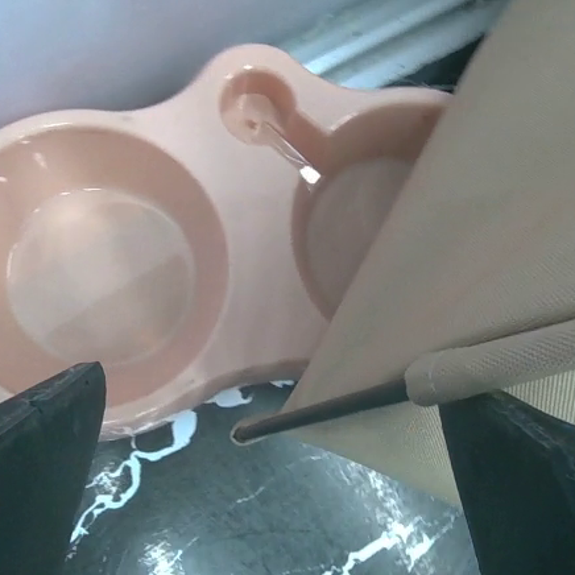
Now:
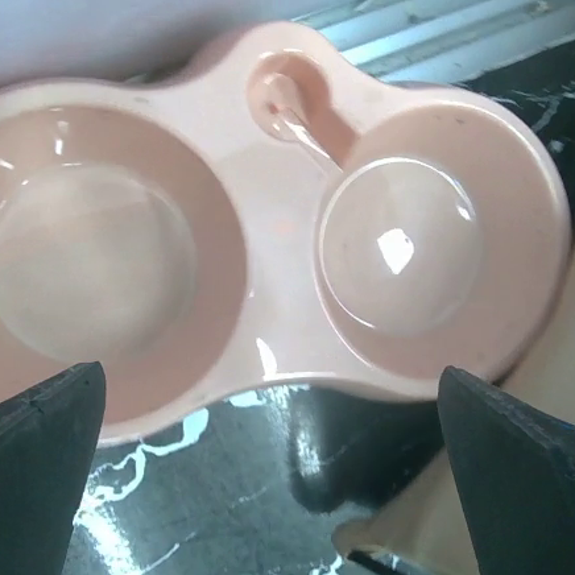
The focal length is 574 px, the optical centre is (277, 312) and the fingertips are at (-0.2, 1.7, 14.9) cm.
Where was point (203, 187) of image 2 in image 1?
[188, 194]
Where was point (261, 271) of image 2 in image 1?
[243, 266]
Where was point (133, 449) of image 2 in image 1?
[128, 454]
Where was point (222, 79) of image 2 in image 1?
[196, 96]
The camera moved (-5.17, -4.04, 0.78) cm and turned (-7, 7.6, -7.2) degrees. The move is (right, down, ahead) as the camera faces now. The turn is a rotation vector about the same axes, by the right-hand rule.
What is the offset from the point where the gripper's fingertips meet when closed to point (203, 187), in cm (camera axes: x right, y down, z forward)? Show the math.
In image 1: (188, 194)
Lens distortion: small
Corrected for the turn = (188, 194) rotated by (7, -7.6, 7.2) degrees = (125, 98)
Shift in y = 98 - 187 = -89 px
Pixels from centre = 98 - 312 = -214 px
Depth = (focal length × move down - pixels from centre × move ahead) / shift = (574 × (-4.04) - (-214) × 0.78) / (-89) = (-2318.96 - (-166.92)) / (-89) = -2152.04 / (-89) = 24.2 cm
Right of the camera = (x - centre x) × depth / focal length = (203 - 277) × 24.2 / 574 = -3.1 cm
Down from the camera = (y - centre y) × depth / focal length = (187 - 312) × 24.2 / 574 = -5.3 cm
From the fingertips = (right, down, depth) - fingertips = (-3.1, -5.3, 24.2) - (-0.2, 1.7, 14.9) = (-2.9, -7.0, 9.3) cm
Is that point where the fingertips would close? no
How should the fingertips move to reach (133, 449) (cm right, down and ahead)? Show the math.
In image 1: (128, 454)
Lens distortion: small
Corrected for the turn = (128, 454) rotated by (7, -7.6, 7.2) degrees = (35, 361)
Shift in x = 35 - 133 = -98 px
Pixels from centre = 35 - 277 = -242 px
Depth = (focal length × move right - pixels from centre × move ahead) / shift = (574 × (-5.17) - (-242) × 0.78) / (-98) = (-2967.58 - (-188.76)) / (-98) = -2778.82 / (-98) = 28.4 cm
Right of the camera = (x - centre x) × depth / focal length = (133 - 277) × 28.4 / 574 = -7.1 cm
Down from the camera = (y - centre y) × depth / focal length = (449 - 312) × 28.4 / 574 = 6.8 cm
From the fingertips = (right, down, depth) - fingertips = (-7.1, 6.8, 28.4) - (-0.2, 1.7, 14.9) = (-6.9, 5.1, 13.5) cm
Is that point where the fingertips would close? no
